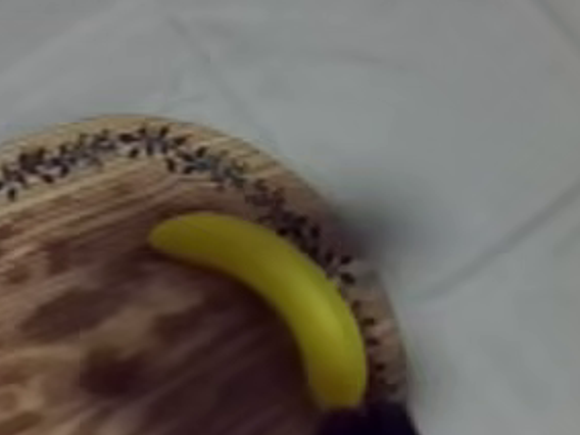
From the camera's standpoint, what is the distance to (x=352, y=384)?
39.3cm

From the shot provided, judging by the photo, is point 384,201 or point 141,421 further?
point 384,201

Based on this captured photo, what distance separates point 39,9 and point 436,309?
297 mm

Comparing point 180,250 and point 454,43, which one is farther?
point 454,43

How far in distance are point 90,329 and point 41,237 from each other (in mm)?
58

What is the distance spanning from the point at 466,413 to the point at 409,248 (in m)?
0.098

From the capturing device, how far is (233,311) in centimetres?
42.3

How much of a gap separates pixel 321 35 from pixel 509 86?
12.1 cm

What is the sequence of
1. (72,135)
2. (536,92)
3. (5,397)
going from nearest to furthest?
(5,397)
(72,135)
(536,92)

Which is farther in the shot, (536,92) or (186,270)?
(536,92)

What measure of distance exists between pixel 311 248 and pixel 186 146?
0.089 metres

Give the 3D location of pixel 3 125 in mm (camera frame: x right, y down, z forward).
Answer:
(-167, -54, 439)

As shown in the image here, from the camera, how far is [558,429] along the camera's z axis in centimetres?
42.4

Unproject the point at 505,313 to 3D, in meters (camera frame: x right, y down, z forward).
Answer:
(0.122, 0.055, 0.439)

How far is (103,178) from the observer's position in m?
0.431

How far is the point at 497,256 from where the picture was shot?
1.468 feet

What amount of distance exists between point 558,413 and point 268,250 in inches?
7.53

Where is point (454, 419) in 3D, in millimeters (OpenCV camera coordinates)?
(89, 111, 420)

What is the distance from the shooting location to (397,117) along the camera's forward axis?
0.464m

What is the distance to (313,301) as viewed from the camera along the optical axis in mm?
391

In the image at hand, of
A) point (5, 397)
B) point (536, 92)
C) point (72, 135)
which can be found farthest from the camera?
point (536, 92)

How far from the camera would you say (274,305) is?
0.401 m

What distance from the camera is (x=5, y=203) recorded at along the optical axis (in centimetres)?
42.2
